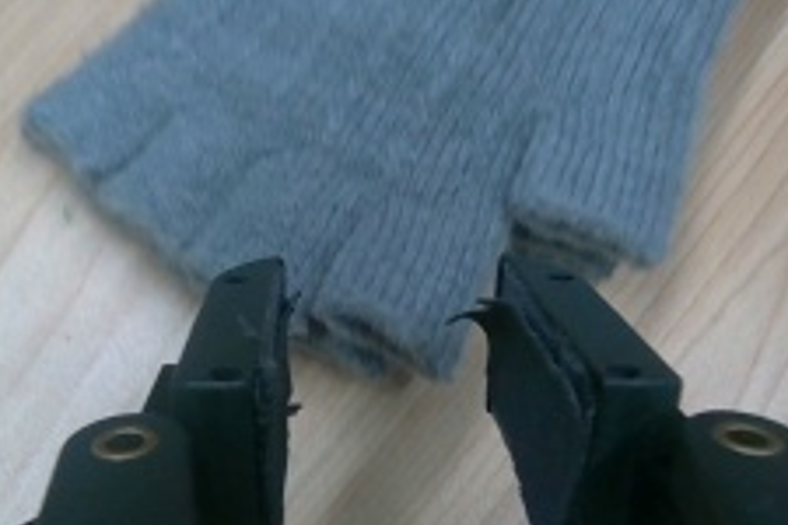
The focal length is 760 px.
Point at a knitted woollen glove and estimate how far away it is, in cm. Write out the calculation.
Position in the image: (397, 99)
Edges: (43, 147), (688, 147)
Apparent size = 688 - 43 = 645 px
Physical size ~ 12.8 cm
Depth = focal length * physical size / apparent size = 760 * 12.8 / 645 = 15.1 cm
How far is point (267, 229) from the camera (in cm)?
13.8
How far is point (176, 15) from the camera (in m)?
0.163
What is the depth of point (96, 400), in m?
0.138
